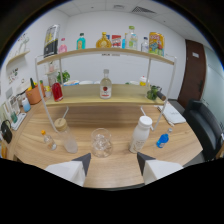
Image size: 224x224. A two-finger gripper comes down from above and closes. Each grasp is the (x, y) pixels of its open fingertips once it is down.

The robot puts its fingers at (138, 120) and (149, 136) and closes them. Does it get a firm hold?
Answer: Yes

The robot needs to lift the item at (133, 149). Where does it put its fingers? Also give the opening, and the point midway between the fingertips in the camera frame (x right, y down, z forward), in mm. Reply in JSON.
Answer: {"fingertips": [[133, 125], [152, 132]], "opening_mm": 63, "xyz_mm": [90, 48, 242]}

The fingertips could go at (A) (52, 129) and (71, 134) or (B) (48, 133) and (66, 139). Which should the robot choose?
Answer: A

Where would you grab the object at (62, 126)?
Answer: [[54, 134], [71, 126]]

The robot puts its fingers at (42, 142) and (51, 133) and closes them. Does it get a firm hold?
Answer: Yes

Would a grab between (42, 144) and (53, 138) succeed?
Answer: No

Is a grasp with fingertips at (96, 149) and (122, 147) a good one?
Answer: No

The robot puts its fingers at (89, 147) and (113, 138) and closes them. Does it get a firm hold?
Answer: Yes

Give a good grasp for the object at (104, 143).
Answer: [[88, 143], [114, 141]]

